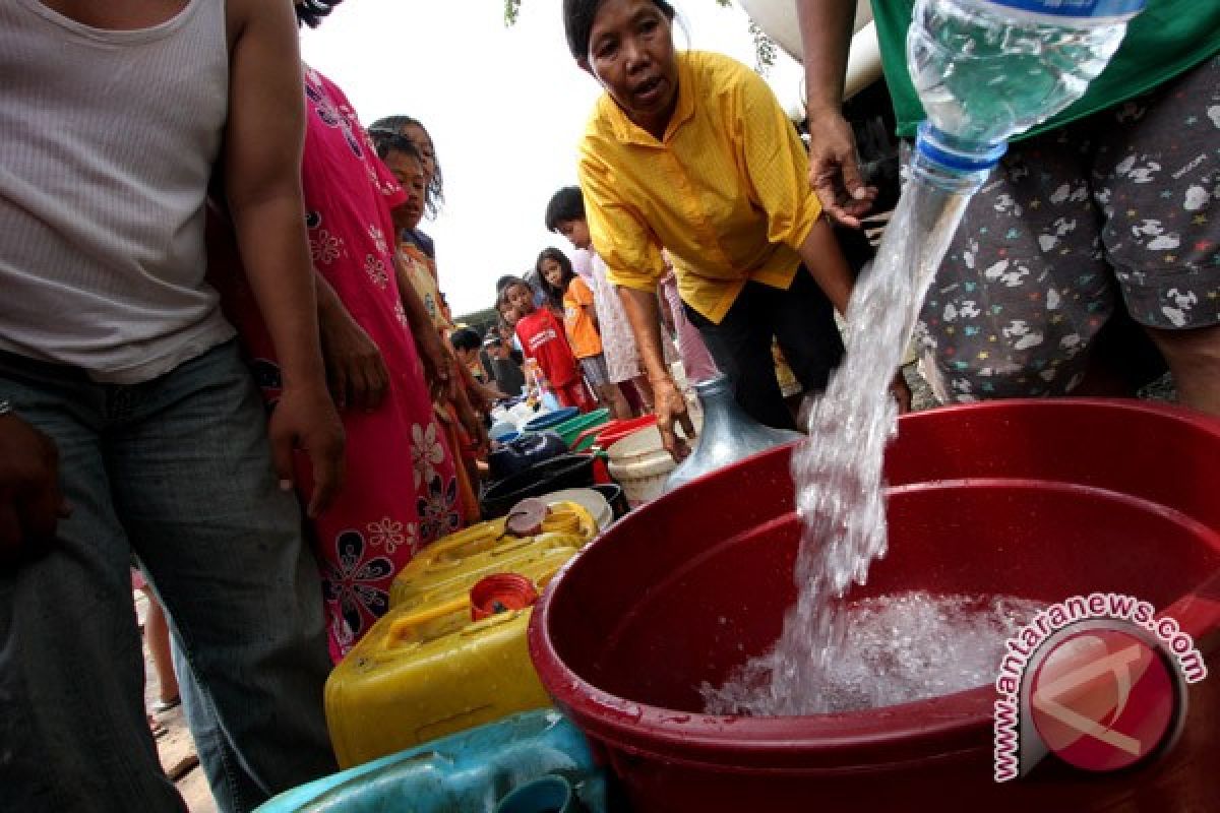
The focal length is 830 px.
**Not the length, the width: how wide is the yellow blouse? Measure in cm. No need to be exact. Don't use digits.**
forty-five centimetres

